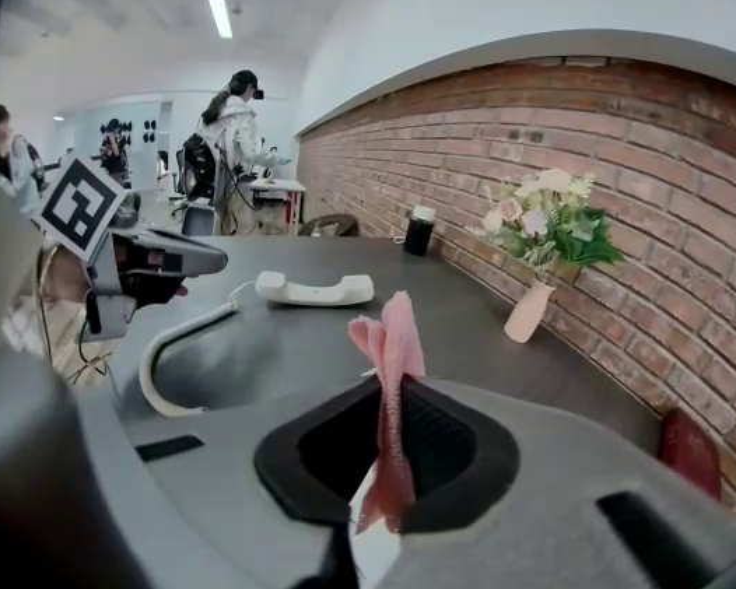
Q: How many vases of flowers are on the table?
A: Just one
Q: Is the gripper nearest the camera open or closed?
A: It looks closed, pinching something between its jaws.
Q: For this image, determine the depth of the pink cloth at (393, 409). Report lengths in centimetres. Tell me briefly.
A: Estimated at 10.1 centimetres.
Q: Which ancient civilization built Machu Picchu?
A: Machu Picchu was built by the Inca civilization in the 15th century.
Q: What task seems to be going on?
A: Picking up or wiping with a pink cloth
